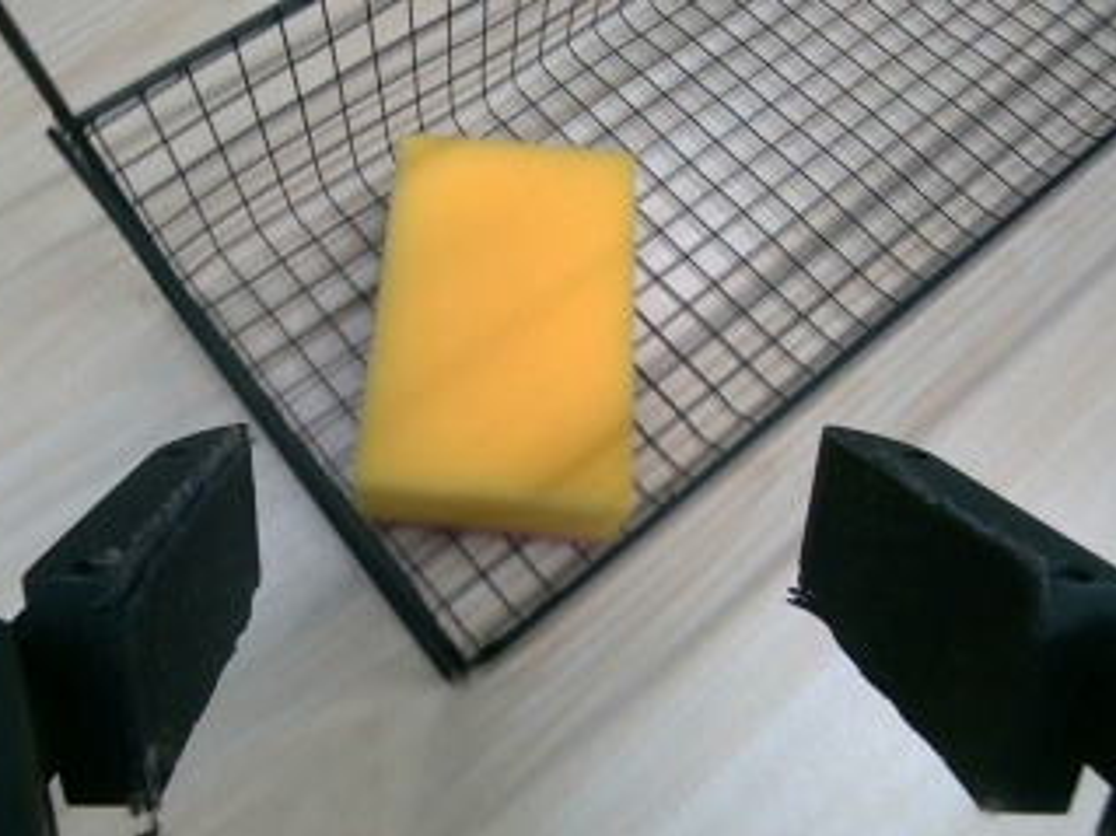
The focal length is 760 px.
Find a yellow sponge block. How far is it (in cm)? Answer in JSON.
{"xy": [495, 435], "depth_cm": 18.6}
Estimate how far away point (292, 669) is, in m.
0.201
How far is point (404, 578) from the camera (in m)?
0.206
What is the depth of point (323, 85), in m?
0.266
